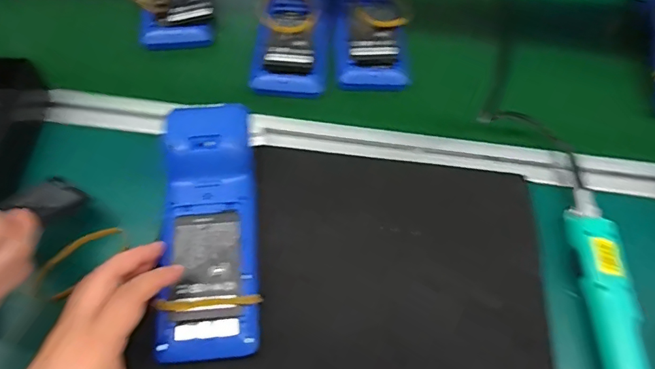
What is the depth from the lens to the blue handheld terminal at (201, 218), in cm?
41.7
